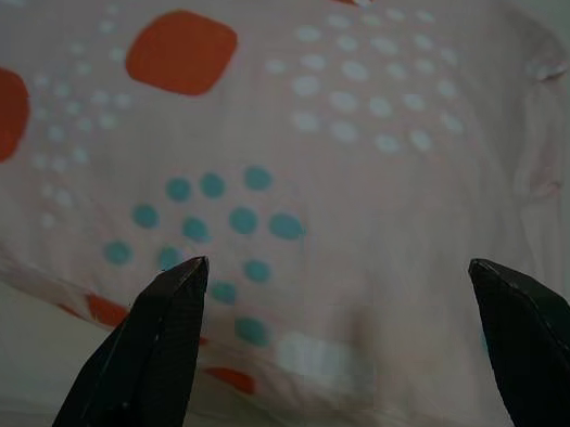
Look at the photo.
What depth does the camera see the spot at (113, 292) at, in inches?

9.4

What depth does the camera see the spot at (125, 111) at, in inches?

9.8

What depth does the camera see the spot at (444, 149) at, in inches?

10.1

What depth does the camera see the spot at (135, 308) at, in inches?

3.4

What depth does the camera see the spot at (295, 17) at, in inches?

10.9

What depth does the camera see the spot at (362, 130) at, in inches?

9.8

